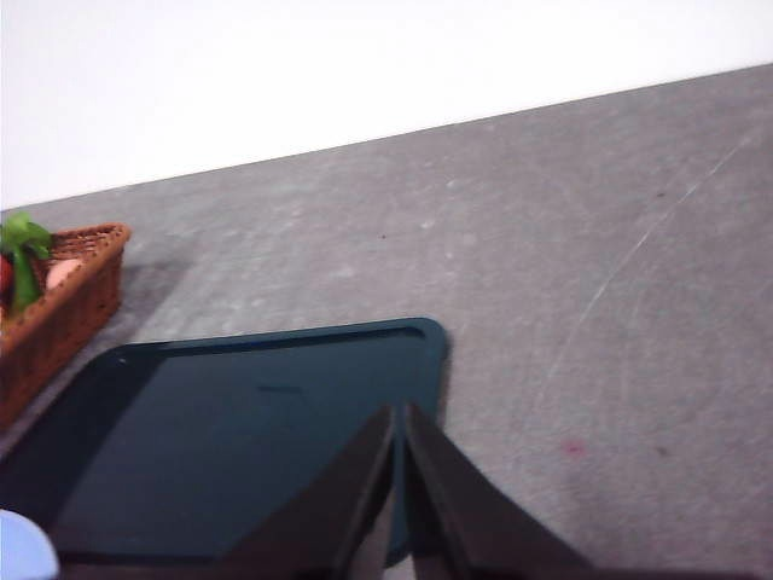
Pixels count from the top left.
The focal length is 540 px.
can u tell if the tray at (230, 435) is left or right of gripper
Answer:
My answer: left.
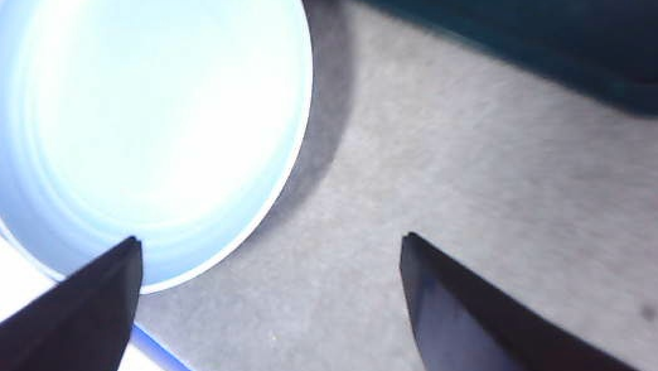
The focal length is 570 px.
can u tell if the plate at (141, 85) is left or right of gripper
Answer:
My answer: left.
